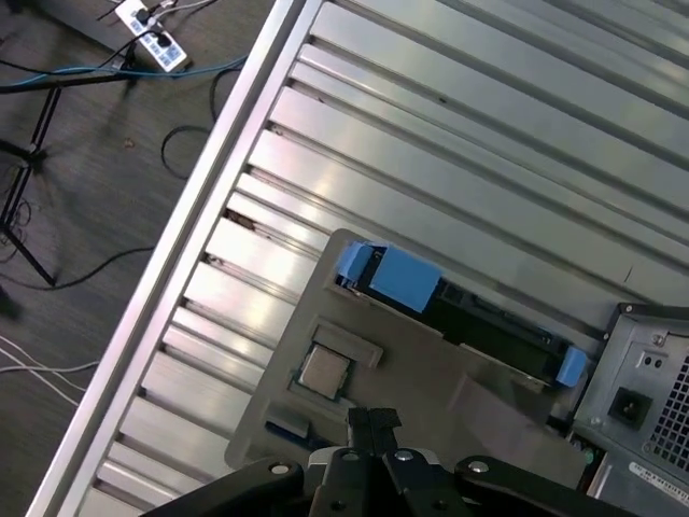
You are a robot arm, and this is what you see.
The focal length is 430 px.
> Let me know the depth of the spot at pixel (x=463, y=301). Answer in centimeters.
Looks like 19.0 centimeters.
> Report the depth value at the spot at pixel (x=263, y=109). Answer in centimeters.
Depth: 34.9 centimeters.
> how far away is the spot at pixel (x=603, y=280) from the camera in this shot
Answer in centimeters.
Depth: 34.7 centimeters.
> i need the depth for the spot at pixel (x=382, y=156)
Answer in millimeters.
I'd say 349 millimeters.
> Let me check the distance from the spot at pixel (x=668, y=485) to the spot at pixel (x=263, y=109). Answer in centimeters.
Just about 36.9 centimeters.
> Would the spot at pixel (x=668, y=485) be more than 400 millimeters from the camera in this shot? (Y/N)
N
